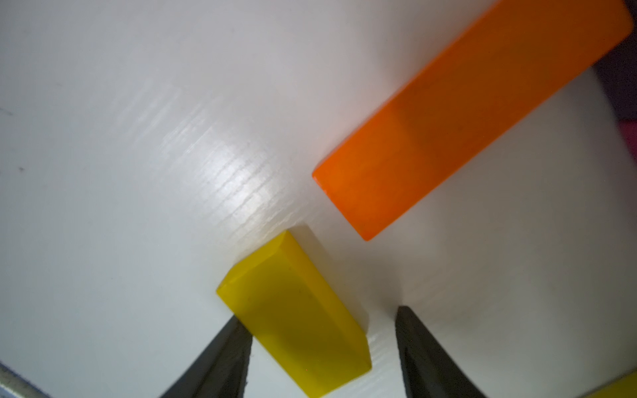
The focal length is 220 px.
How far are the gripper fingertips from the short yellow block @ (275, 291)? Approx. 33 millimetres
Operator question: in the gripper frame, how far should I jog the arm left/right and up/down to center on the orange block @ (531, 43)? 57 millimetres to the right; 96 millimetres up
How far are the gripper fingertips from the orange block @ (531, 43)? Approx. 112 millimetres
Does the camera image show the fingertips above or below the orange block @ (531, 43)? Below
